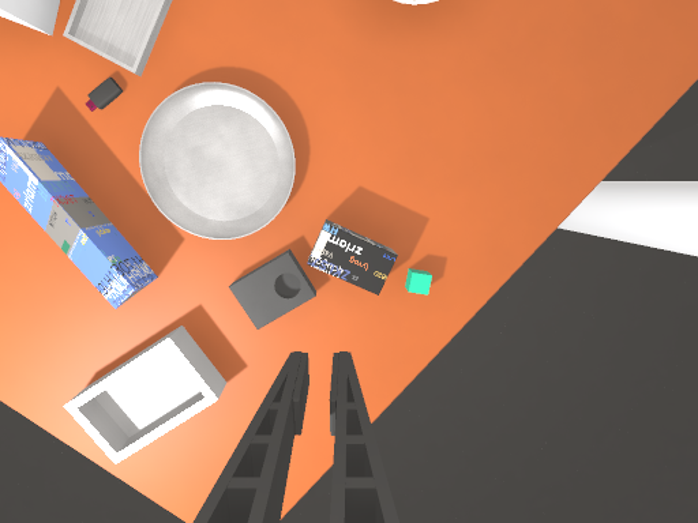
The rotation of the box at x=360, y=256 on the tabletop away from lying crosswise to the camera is 25°.
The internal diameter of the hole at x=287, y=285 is 2.4 centimeters.
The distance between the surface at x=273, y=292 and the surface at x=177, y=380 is 13.1 centimeters.
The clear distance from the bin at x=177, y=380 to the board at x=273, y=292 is 6.3 centimeters.
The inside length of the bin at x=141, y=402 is 10.1 centimeters.
